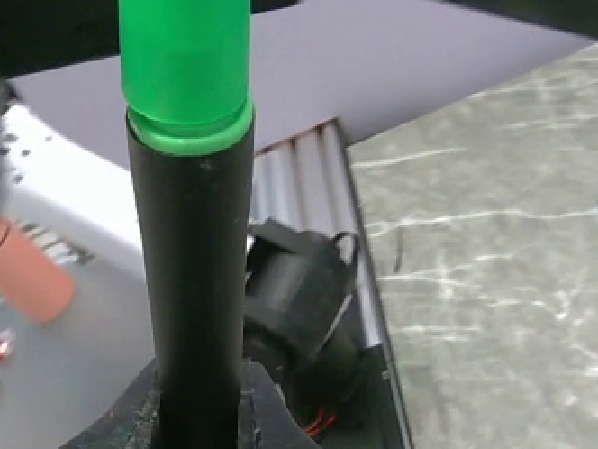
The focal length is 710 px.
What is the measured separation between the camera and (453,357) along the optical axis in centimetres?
50.9

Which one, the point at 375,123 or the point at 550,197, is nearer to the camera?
the point at 550,197

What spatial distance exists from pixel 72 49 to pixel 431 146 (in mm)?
552

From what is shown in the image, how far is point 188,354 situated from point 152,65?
1.77 inches

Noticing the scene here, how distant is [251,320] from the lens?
0.42m

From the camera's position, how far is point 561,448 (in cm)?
43.8

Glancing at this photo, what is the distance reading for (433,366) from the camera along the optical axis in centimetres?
51.1

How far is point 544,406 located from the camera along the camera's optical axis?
0.46 m

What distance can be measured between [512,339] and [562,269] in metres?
0.07

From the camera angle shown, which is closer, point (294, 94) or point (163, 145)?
point (163, 145)

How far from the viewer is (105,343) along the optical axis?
66.6cm

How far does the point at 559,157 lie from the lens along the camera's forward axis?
1.938 ft

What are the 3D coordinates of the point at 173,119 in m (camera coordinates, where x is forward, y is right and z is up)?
(0.082, -0.015, 0.012)

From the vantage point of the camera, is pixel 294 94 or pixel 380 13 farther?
pixel 294 94

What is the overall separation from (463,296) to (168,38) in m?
0.49

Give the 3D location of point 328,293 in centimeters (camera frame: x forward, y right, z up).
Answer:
(43.9, 1.8, -4.2)

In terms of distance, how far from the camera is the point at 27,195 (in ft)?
1.45
